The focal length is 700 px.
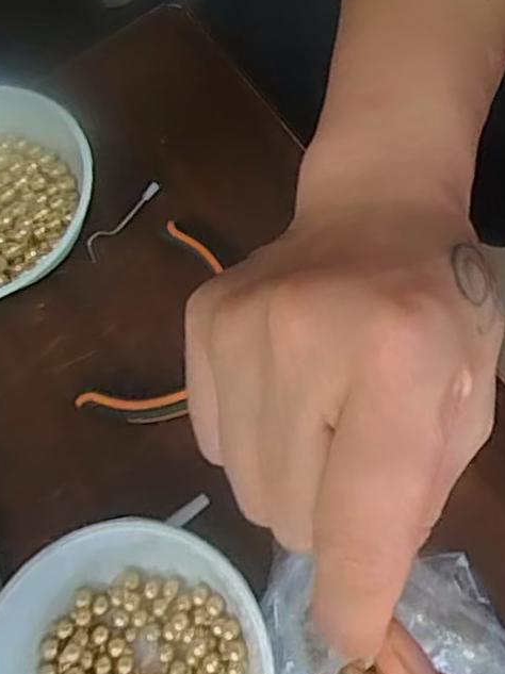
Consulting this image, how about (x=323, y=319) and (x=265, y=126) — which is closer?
(x=323, y=319)

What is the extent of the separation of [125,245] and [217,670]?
19.6cm

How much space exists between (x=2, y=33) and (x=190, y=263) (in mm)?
413

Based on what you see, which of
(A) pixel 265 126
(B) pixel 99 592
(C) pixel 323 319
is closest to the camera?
(C) pixel 323 319

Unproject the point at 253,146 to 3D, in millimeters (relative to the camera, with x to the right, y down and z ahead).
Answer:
(0, -110, 389)

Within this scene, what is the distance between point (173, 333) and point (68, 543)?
10.1 centimetres

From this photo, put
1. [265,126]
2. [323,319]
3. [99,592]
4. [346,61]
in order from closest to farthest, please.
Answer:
[323,319], [346,61], [99,592], [265,126]

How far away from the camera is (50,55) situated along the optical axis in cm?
65.7

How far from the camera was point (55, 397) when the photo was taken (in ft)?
1.206

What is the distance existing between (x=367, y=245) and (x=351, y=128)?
0.199 feet

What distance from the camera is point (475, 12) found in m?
0.221

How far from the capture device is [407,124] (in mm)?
203

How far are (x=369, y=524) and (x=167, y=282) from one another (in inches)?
9.16

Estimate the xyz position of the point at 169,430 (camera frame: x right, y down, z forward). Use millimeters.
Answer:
(-38, 41, 352)

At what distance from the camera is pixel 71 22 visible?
619 millimetres

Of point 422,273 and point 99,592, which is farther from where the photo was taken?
point 99,592

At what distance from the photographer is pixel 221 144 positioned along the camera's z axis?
1.275 ft

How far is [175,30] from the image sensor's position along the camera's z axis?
390mm

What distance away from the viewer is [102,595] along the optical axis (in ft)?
1.102

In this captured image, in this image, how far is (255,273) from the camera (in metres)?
0.179

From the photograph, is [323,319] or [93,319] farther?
[93,319]

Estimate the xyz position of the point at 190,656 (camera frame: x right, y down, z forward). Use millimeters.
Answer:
(-24, 128, 326)

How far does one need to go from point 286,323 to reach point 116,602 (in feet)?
0.727
